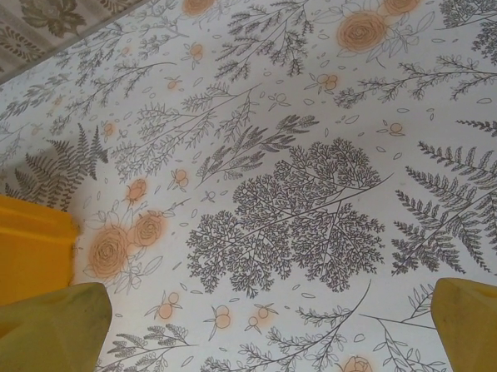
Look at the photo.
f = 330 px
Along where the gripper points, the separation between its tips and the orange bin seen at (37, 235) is 13cm.
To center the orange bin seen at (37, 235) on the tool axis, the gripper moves 17cm left and 8cm down.
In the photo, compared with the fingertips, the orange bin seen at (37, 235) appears higher.
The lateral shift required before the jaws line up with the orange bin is 17cm left.
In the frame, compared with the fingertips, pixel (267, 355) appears lower.
